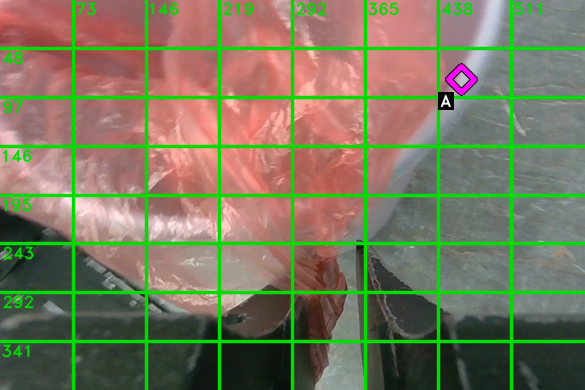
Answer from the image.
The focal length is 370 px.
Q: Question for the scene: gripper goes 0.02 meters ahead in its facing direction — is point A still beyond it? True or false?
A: True.
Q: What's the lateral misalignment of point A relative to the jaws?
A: 0.047 meters right.
